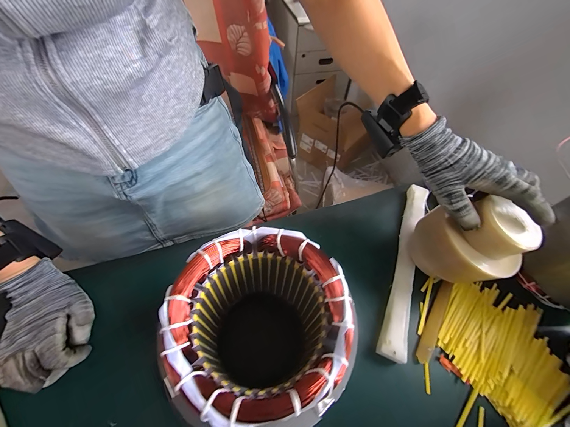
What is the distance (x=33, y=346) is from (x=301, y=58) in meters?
1.597

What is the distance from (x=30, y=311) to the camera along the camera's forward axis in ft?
0.923

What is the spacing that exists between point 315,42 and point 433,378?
5.232 ft

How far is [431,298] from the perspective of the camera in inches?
14.28

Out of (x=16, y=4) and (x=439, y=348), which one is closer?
(x=16, y=4)

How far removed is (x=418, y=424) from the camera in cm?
29.3

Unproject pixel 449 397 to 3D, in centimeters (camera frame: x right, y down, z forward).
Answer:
(19.8, 22.3, 29.5)

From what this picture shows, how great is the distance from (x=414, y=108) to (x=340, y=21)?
0.133m

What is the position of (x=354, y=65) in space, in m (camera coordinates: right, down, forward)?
(0.085, -0.182, 0.300)

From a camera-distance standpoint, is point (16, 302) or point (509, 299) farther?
point (509, 299)

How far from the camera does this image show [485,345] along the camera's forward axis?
1.053 ft

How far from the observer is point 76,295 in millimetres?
309

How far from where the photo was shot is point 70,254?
0.469m

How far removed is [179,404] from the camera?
0.168 meters

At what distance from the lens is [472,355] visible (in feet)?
1.034

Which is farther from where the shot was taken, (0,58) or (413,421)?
(413,421)

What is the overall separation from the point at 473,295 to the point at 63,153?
0.577m

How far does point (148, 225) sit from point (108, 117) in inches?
9.16

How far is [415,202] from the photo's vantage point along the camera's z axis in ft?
1.435

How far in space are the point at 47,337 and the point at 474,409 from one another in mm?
497

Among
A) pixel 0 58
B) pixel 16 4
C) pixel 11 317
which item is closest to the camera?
pixel 16 4

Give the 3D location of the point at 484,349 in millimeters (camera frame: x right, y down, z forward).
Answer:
(259, 177, 318)

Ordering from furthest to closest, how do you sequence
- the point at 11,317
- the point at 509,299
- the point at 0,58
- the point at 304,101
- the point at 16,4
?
the point at 304,101, the point at 509,299, the point at 11,317, the point at 0,58, the point at 16,4
